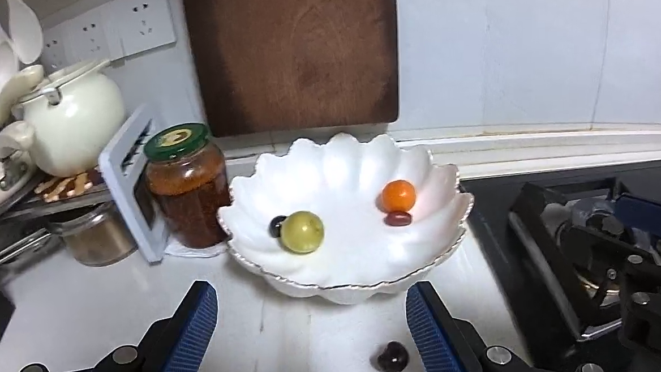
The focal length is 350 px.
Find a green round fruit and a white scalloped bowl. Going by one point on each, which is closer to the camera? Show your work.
Green round fruit: pixel (301, 231), depth ≈ 37.8 cm
White scalloped bowl: pixel (434, 175), depth ≈ 42.6 cm
Depths: 37.8 < 42.6
Closer: green round fruit
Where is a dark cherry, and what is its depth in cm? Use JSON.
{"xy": [392, 357], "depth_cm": 26.8}
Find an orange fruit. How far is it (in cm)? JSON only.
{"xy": [396, 196], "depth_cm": 42.1}
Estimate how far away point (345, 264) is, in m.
0.38
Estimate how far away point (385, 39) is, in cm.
40.0
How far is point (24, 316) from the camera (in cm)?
35.3
